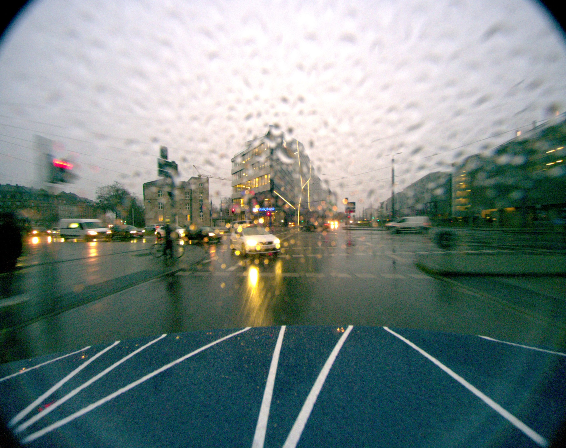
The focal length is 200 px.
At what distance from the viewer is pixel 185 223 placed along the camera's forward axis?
61.3m

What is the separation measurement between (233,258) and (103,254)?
724 centimetres

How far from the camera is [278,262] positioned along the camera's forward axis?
327 inches

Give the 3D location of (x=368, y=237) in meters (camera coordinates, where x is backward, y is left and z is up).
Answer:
(-17.84, -7.53, -1.02)

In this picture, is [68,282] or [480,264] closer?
[68,282]

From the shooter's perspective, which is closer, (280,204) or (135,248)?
(135,248)

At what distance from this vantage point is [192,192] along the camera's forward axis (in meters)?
62.3

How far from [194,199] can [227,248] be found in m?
54.7

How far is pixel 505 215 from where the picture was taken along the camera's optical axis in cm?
6246

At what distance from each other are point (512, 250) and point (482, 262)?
16.6ft

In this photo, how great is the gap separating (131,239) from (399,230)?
31269mm

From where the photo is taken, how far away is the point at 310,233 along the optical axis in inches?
1011

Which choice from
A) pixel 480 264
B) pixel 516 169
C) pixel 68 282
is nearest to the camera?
pixel 68 282

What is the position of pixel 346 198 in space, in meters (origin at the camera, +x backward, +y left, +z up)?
(-40.78, -12.85, 5.77)

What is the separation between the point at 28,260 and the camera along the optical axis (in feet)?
14.0

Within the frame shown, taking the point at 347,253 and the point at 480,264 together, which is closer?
the point at 480,264

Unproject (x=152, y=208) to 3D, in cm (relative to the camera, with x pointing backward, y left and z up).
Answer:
(-5644, 3747, 508)

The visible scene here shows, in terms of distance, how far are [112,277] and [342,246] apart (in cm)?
1101

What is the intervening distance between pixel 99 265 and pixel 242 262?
586 cm

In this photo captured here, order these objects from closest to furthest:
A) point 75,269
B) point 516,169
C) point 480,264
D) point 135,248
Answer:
point 480,264, point 75,269, point 135,248, point 516,169

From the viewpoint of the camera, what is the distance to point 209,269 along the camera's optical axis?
762 centimetres

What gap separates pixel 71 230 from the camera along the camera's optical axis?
21909 mm

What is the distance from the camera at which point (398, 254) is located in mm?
9284
